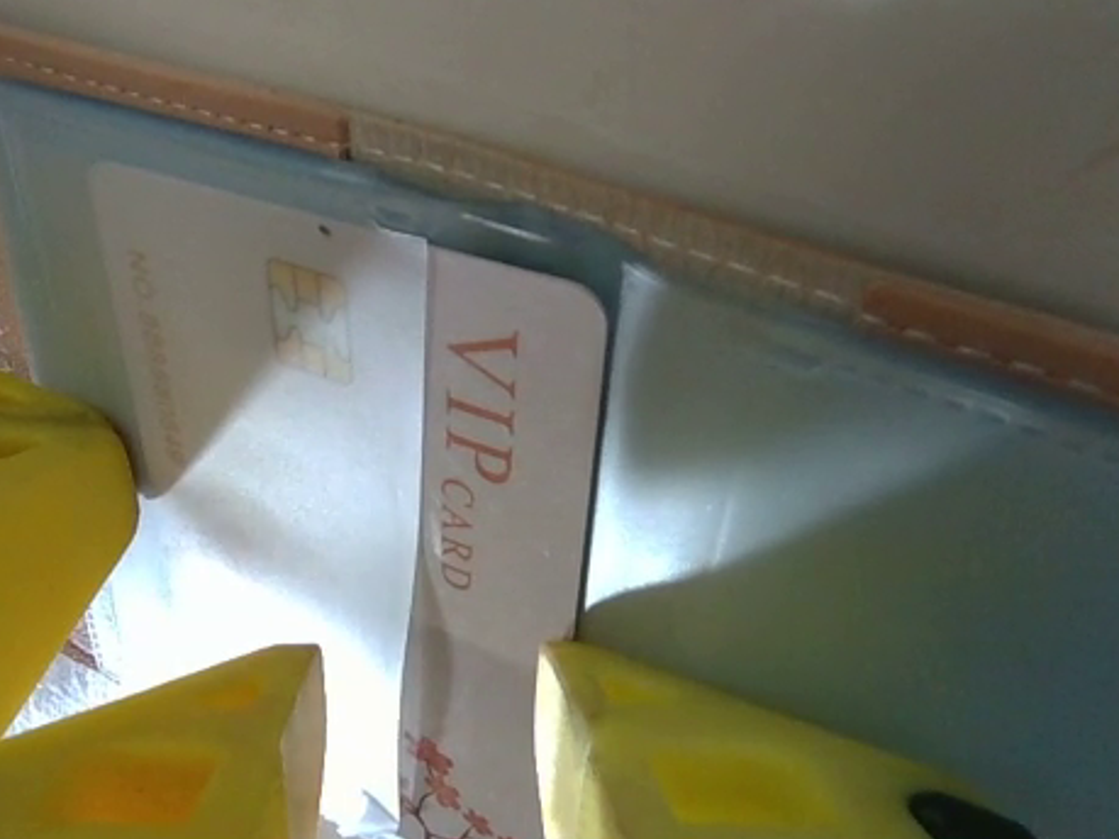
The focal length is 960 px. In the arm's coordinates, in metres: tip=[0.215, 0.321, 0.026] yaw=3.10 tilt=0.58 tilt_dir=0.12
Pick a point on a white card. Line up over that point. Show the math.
White card: at (518, 337)
Where the gripper would land: (475, 637)
Offset right in the image ≈ 0.002 m
Offset up in the image ≈ 0.037 m
Image right, in the arm's axes = (cos(yaw), sin(yaw)) = (cos(3.10), sin(3.10)) = (-0.999, 0.042)
Image up, in the arm's axes = (-sin(yaw), cos(yaw)) = (-0.042, -0.999)
Move = offset right × image right + offset up × image up = 0.002 × (-0.999, 0.042) + 0.037 × (-0.042, -0.999) = (-0.004, -0.037) m
Target = tip + move = (0.215, 0.321) + (-0.004, -0.037) = (0.211, 0.284) m
Length of the move = √((-0.004)² + (-0.037)²) = 0.037 m
Lined up before the move (within 0.02 m)? 0.037 ≥ 0.02, so no
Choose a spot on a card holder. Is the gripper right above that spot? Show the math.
Card holder: at (898, 508)
Where the gripper would land: (475, 637)
Offset right in the image ≈ 0.034 m
Offset up in the image ≈ 0.032 m
Image right, in the arm's axes = (cos(yaw), sin(yaw)) = (cos(3.10), sin(3.10)) = (-0.999, 0.042)
Image up, in the arm's axes = (-sin(yaw), cos(yaw)) = (-0.042, -0.999)
Move = offset right × image right + offset up × image up = 0.034 × (-0.999, 0.042) + 0.032 × (-0.042, -0.999) = (-0.035, -0.031) m
Target = tip + move = (0.215, 0.321) + (-0.035, -0.031) = (0.180, 0.290) m
Length of the move = √((-0.035)² + (-0.031)²) = 0.047 m
Lined up (within 0.02 m)? 0.047 ≥ 0.02, so no
